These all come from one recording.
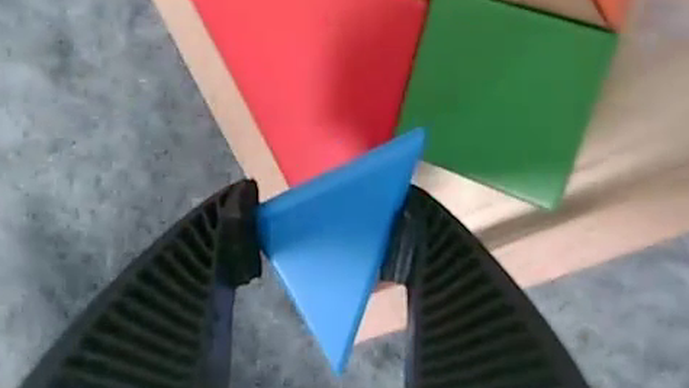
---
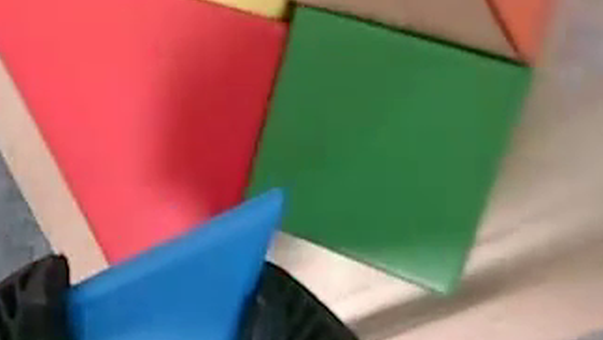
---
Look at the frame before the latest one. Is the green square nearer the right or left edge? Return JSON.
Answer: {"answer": "right"}
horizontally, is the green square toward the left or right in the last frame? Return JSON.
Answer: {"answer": "right"}
